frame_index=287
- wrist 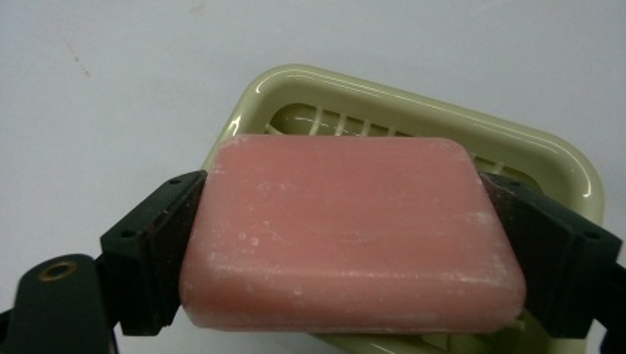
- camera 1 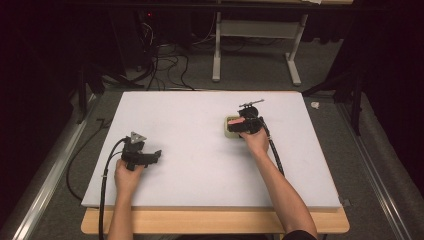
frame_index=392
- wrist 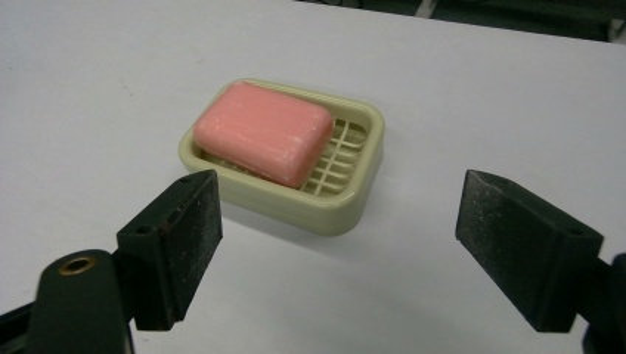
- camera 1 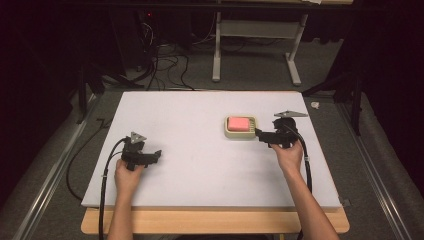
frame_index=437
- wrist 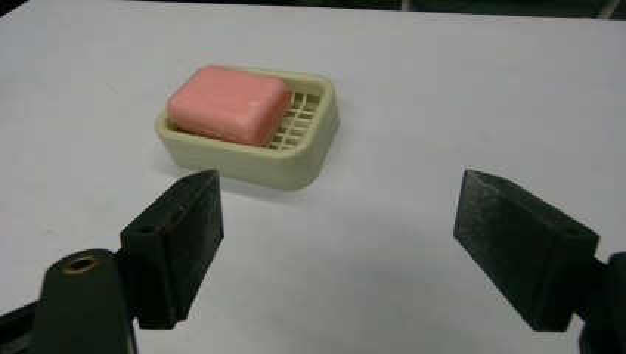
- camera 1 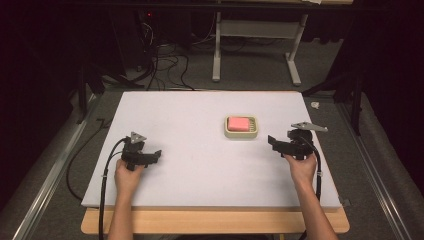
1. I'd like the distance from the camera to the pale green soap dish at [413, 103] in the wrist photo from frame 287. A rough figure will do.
11 cm
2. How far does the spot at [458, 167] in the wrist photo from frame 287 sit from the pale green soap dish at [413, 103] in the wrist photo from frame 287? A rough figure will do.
4 cm
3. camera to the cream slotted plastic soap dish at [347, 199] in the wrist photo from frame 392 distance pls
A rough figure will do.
17 cm
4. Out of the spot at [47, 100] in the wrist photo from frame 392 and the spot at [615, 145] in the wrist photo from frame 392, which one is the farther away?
the spot at [47, 100] in the wrist photo from frame 392
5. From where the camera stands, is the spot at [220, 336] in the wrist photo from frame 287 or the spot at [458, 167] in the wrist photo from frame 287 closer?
the spot at [458, 167] in the wrist photo from frame 287
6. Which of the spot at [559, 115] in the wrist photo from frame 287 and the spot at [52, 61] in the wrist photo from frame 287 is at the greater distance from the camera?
the spot at [52, 61] in the wrist photo from frame 287
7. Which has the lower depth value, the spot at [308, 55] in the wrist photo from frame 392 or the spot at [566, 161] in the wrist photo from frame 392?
the spot at [566, 161] in the wrist photo from frame 392
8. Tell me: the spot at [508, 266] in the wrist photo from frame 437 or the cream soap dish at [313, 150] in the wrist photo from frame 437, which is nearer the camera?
the spot at [508, 266] in the wrist photo from frame 437
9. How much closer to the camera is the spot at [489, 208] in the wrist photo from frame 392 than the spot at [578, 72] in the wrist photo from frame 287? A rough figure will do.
6 cm
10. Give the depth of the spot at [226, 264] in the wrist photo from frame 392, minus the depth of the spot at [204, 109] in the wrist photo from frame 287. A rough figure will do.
3 cm
